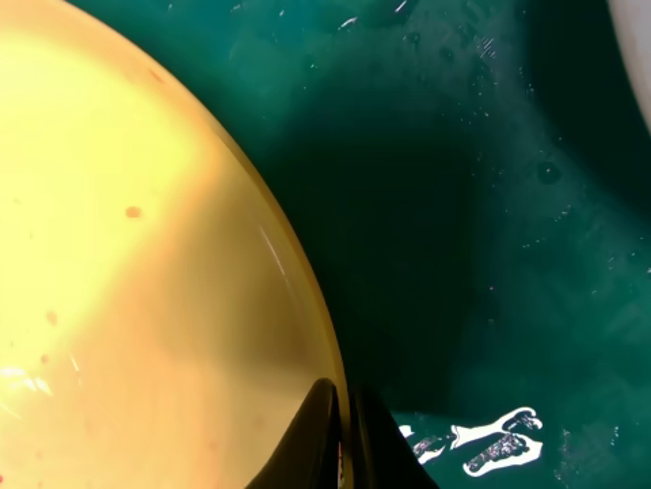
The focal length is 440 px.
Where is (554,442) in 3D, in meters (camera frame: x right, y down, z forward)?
(0.051, 0.044, 0.095)

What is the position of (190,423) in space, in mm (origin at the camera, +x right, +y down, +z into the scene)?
(-33, 43, 108)

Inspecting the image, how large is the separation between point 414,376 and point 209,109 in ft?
0.247

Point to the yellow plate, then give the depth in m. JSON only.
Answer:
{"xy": [91, 272], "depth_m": 0.109}

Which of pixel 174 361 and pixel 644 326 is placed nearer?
pixel 644 326

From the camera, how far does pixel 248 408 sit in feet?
0.339

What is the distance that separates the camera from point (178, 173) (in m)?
0.098

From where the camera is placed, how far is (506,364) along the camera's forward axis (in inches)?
3.69

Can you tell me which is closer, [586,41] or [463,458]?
[586,41]

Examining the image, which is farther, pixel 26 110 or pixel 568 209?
pixel 26 110

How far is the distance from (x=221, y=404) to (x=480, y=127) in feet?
0.277

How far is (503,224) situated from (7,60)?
0.385 feet

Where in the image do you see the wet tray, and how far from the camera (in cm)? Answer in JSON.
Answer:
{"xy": [457, 245], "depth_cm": 9.1}

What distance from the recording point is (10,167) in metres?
0.110

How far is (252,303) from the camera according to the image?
0.099m

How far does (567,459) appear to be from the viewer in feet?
0.312

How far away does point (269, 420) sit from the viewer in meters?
0.102

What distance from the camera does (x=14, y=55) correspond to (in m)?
0.103
